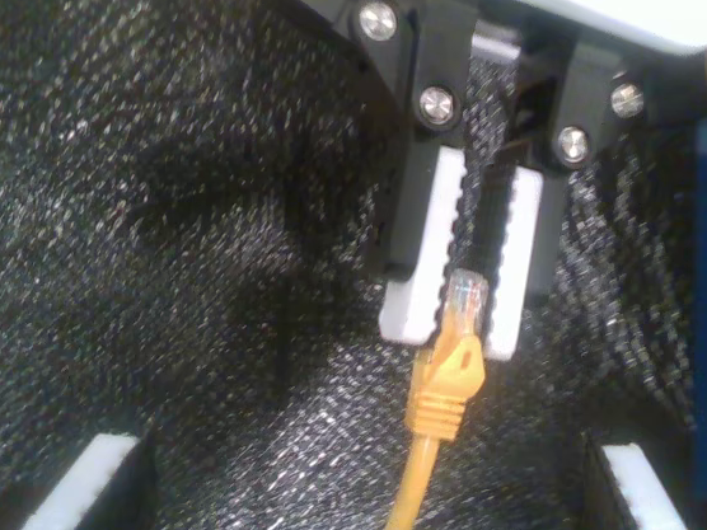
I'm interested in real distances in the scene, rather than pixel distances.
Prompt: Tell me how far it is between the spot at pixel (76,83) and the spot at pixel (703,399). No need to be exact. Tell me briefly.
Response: About 46 centimeters apart.

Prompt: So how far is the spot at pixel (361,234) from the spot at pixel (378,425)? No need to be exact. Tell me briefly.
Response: My estimate is 12 centimeters.

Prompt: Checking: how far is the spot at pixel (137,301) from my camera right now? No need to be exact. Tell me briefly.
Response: I'd estimate 49 centimeters.

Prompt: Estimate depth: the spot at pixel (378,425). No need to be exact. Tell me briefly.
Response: I'd estimate 49 centimeters.

